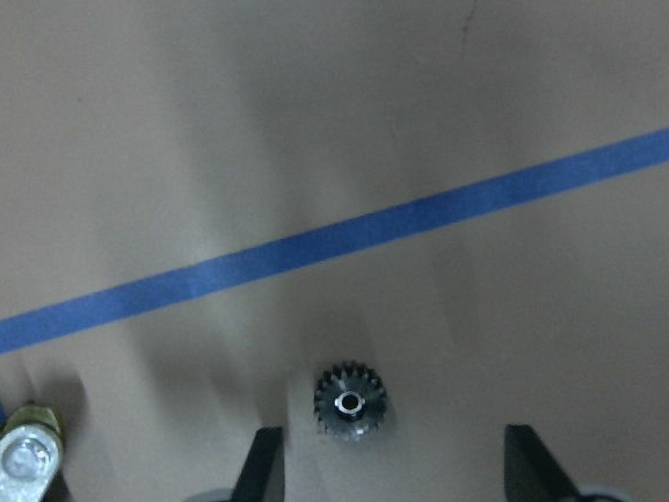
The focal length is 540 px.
### Can you measure the point at (124, 175) to the point at (595, 501)?
(a) 15.7 centimetres
(b) 50.5 centimetres
(c) 90.5 centimetres
(d) 28.2 centimetres
(a)

### Estimate how far from the lens the point at (124, 259) is.
(a) 4.1 centimetres
(b) 17.4 centimetres
(c) 8.5 centimetres
(b)

### Could you estimate how far the point at (159, 9) is from the camera?
(a) 86.6 centimetres
(b) 29.1 centimetres
(c) 16.8 centimetres
(d) 50.2 centimetres
(c)

### Could you estimate how far the point at (431, 306) is from the camera?
(a) 36.9 centimetres
(b) 8.5 centimetres
(c) 17.7 centimetres
(d) 77.1 centimetres
(c)

### Distance of the point at (277, 333) from the lens?
(a) 37.3 centimetres
(b) 17.7 centimetres
(b)

### distance camera the point at (124, 175)
(a) 17.2 centimetres
(b) 30.2 centimetres
(a)

### Depth reading at the point at (595, 501)?
(a) 5.6 centimetres
(b) 11.6 centimetres
(b)

